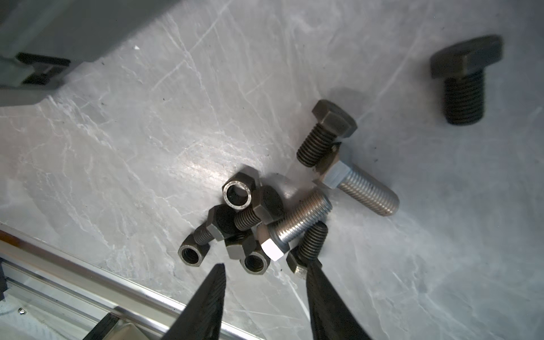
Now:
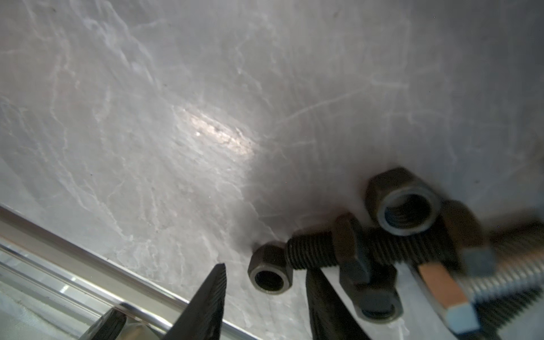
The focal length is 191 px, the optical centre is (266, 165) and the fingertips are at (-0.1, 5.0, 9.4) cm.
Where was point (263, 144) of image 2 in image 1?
[171, 171]
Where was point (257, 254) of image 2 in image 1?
[185, 241]
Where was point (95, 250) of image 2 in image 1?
[93, 262]
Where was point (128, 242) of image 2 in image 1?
[112, 250]
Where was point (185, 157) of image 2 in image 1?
[134, 186]
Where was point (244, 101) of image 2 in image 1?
[155, 150]
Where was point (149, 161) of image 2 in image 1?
[116, 192]
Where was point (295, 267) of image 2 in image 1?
[199, 242]
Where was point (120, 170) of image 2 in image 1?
[102, 200]
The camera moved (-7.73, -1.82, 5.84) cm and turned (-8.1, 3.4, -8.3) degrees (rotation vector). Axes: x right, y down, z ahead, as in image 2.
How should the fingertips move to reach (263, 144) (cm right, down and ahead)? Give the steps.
In image 1: (171, 171)
Lens distortion: small
Corrected for the turn = (171, 171) rotated by (8.1, -3.4, 8.3) degrees = (157, 128)
Disparity in x = 157 - 263 = -106 px
Pixels from centre = 157 - 266 = -109 px
Depth = (focal length · move right - pixels from centre · move ahead) / disparity = (191 · (-7.73) - (-109) · 5.84) / (-106) = (-1476.43 - (-636.56)) / (-106) = -839.87 / (-106) = 7.9 cm
Right of the camera = (x - centre x) · depth / focal length = (263 - 266) · 7.9 / 191 = -0.1 cm
Down from the camera = (y - centre y) · depth / focal length = (144 - 165) · 7.9 / 191 = -0.9 cm
From the fingertips = (right, down, depth) - fingertips = (-0.1, -0.9, 7.9) - (-0.1, 5.0, 9.4) = (0.0, -5.9, -1.5) cm
Between the fingers? no
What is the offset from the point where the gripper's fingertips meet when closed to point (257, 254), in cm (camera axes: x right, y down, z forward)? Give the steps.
In image 1: (185, 241)
Lens distortion: small
Corrected for the turn = (185, 241) rotated by (8.1, -3.4, 8.3) degrees = (167, 200)
Disparity in x = 167 - 257 = -90 px
Pixels from centre = 167 - 266 = -99 px
Depth = (focal length · move right - pixels from centre · move ahead) / disparity = (191 · (-7.73) - (-99) · 5.84) / (-90) = (-1476.43 - (-578.16)) / (-90) = -898.27 / (-90) = 10.0 cm
Right of the camera ≈ -0.4 cm
Down from the camera ≈ 4.4 cm
From the fingertips = (right, down, depth) - fingertips = (-0.4, 4.4, 10.0) - (-0.1, 5.0, 9.4) = (-0.3, -0.6, 0.6) cm
Between the fingers? maybe
